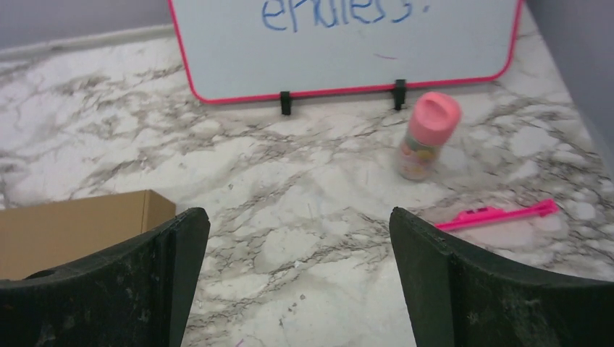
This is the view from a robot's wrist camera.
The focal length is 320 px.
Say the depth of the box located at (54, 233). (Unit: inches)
Approximately 13.6 inches.

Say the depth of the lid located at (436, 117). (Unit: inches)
Approximately 10.9 inches.

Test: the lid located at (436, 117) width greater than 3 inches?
No

